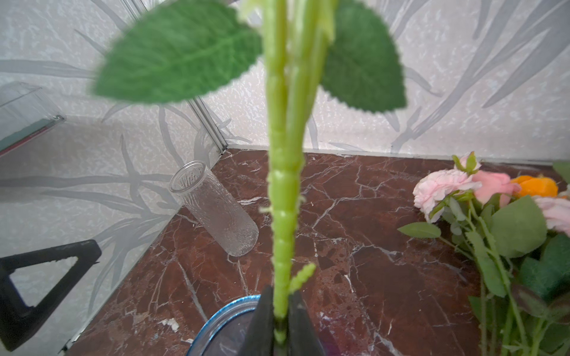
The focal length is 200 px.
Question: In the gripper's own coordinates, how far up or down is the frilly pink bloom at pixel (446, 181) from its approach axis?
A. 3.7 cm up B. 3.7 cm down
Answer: B. 3.7 cm down

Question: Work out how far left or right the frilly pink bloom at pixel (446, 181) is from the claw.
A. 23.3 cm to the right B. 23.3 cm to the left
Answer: A. 23.3 cm to the right

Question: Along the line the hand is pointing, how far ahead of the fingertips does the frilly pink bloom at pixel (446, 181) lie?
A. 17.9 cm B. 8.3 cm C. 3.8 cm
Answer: A. 17.9 cm

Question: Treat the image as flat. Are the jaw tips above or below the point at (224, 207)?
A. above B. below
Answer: B. below

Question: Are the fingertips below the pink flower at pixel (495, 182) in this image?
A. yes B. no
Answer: A. yes

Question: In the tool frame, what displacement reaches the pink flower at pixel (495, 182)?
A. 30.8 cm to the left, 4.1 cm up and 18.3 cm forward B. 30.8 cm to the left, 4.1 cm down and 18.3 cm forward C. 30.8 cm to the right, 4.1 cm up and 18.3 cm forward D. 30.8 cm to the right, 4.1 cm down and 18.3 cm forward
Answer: D. 30.8 cm to the right, 4.1 cm down and 18.3 cm forward

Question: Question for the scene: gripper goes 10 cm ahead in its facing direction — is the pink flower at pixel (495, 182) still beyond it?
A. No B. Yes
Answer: B. Yes

